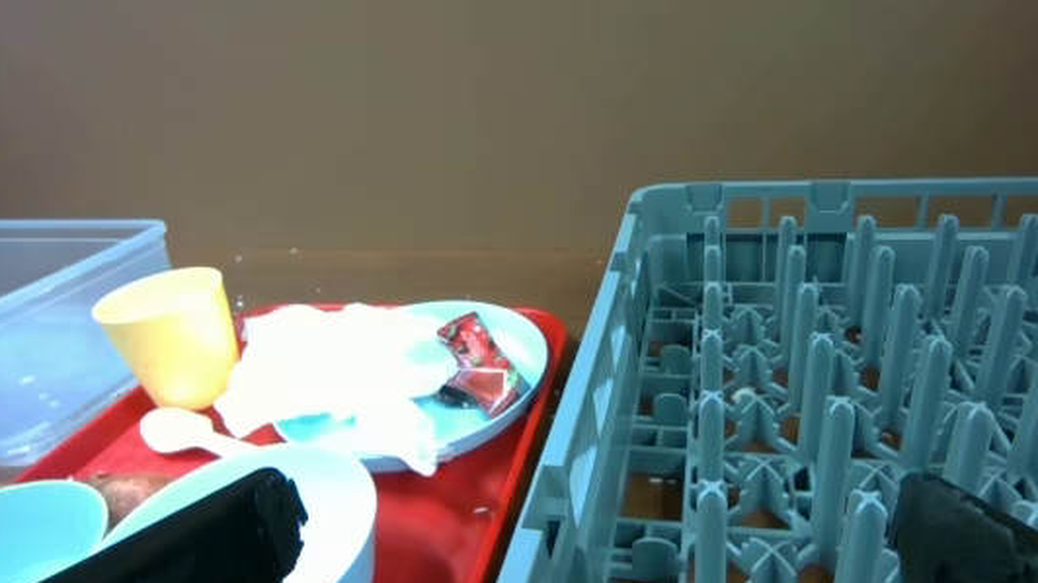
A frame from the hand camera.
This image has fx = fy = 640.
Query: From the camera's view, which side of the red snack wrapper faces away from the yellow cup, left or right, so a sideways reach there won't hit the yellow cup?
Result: right
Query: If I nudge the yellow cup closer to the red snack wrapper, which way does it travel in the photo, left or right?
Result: right
